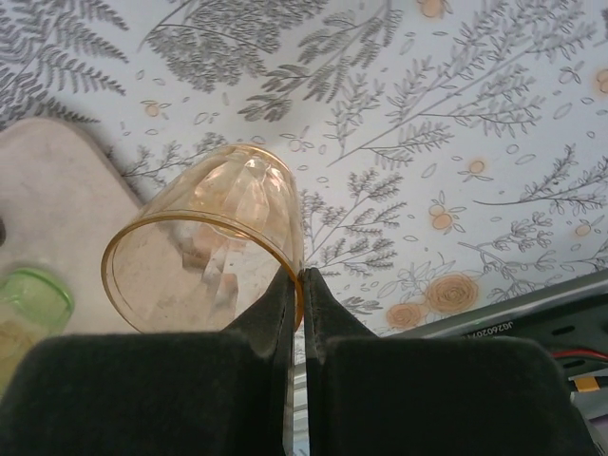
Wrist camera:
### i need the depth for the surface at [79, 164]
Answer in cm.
25.8 cm

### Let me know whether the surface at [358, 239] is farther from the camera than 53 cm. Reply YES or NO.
NO

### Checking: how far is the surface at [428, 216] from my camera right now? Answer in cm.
25.6 cm

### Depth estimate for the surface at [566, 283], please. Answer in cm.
27.3 cm

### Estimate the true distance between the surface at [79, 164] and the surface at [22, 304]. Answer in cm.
15.4 cm

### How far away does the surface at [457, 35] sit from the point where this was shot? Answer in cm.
20.1 cm

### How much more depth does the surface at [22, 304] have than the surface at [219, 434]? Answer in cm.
29.0 cm

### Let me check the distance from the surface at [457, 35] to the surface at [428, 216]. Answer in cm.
11.1 cm

